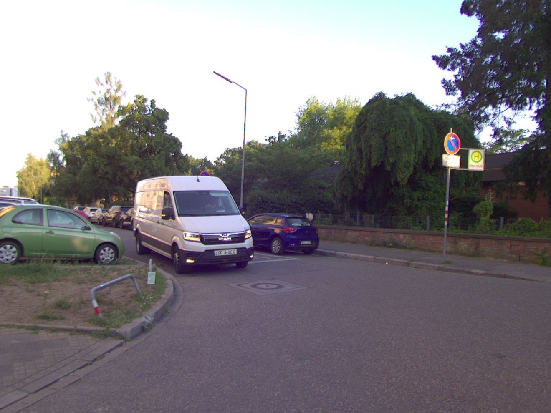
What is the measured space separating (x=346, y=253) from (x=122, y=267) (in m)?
7.68

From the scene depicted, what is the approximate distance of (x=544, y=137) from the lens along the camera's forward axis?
64.7 ft

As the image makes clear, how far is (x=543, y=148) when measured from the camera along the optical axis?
20327 mm

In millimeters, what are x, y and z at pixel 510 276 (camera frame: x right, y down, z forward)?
(5587, 1622, 10591)

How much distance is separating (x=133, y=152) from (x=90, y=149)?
439 cm

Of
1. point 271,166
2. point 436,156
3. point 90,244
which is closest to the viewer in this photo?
point 90,244

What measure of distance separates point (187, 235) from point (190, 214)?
71 cm

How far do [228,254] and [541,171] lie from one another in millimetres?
17773

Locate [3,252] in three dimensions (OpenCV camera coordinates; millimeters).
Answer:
(-6581, 1068, 9370)

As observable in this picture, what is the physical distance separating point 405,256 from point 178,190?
720 cm

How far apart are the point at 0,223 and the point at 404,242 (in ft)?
43.7

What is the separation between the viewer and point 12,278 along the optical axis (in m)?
7.31

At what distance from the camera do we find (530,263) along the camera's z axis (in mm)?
12333

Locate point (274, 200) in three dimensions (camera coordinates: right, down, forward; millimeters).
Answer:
(-113, -376, 24862)

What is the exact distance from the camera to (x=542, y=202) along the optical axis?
82.6 feet

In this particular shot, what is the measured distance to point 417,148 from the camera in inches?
606

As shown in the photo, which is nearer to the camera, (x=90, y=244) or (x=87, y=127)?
(x=90, y=244)

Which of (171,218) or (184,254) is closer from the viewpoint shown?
(184,254)

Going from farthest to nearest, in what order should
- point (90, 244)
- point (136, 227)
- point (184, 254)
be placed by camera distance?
point (136, 227) > point (90, 244) > point (184, 254)

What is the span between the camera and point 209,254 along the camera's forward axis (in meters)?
9.81

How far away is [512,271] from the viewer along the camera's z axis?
11.0 m

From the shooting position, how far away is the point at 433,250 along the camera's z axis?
1515cm

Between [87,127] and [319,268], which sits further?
[87,127]
